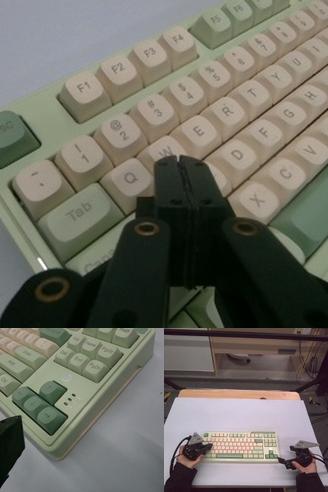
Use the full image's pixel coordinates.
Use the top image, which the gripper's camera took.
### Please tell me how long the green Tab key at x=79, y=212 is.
0.027 meters

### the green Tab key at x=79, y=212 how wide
0.018 meters

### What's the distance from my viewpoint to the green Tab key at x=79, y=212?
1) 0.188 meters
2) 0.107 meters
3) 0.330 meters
2)

